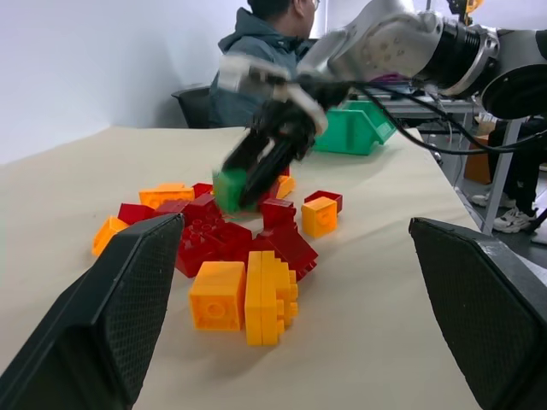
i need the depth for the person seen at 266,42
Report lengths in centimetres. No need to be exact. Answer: approx. 95 cm
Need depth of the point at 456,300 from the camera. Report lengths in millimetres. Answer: approx. 78 mm
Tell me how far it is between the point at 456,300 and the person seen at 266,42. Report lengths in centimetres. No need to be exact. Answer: approx. 100 cm
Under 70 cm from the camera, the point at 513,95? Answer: yep
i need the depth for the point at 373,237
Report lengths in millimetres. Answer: approx. 346 mm
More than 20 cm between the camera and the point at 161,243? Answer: nope
